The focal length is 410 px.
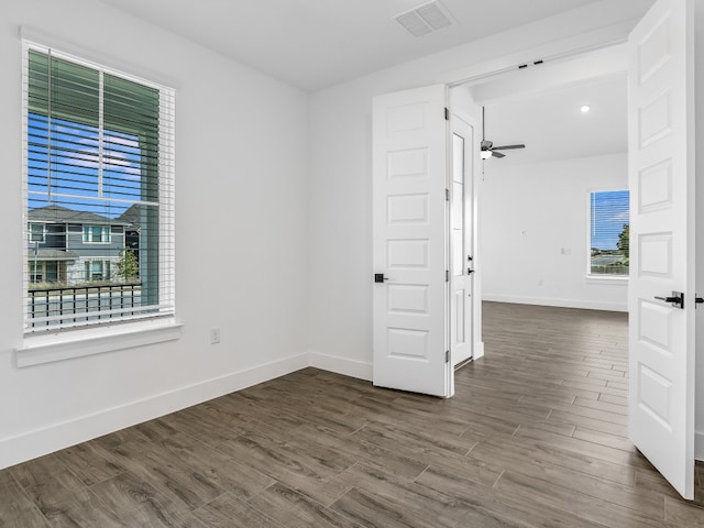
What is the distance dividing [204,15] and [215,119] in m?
0.76

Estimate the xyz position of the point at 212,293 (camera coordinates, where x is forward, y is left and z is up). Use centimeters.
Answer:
(336, 115, -24)

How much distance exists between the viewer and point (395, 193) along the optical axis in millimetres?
3477

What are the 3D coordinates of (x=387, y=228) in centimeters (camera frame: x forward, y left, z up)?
(352, -31, 31)

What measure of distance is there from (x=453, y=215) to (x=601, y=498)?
2.77 m

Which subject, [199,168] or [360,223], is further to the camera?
[360,223]

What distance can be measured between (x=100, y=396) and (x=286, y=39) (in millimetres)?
2882

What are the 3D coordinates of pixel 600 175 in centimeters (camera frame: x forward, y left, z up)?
(786, -481, 172)

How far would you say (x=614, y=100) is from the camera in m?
5.90

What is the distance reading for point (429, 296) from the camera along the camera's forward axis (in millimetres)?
3352

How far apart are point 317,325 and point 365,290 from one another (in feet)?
2.35

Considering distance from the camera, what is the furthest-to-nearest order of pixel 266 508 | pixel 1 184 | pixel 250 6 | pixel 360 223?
pixel 360 223, pixel 250 6, pixel 1 184, pixel 266 508

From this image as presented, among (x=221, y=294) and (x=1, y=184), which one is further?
(x=221, y=294)

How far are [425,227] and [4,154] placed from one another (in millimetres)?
2789

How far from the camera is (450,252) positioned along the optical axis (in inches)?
134

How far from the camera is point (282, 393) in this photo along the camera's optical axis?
3459mm

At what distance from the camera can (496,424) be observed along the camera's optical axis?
2.83 meters

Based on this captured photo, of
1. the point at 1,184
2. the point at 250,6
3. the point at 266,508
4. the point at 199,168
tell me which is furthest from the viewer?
the point at 199,168

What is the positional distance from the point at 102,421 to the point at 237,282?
1400 mm

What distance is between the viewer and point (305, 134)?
4.22 metres

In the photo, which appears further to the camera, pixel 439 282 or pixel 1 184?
pixel 439 282

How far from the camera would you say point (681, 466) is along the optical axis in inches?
76.5

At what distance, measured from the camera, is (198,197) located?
324 centimetres
